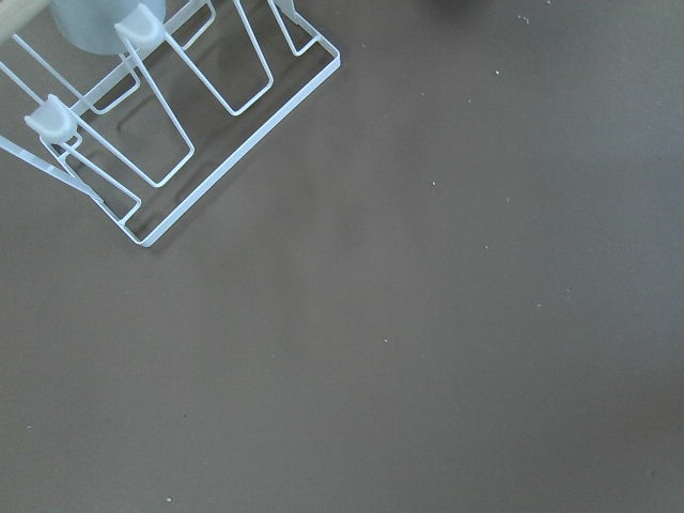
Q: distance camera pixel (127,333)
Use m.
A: 0.394 m
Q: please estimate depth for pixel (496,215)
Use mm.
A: 397 mm
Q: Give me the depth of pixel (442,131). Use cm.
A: 41.0 cm
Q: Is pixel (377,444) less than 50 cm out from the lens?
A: yes
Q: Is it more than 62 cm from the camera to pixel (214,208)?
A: no
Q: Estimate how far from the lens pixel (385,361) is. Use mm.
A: 383 mm
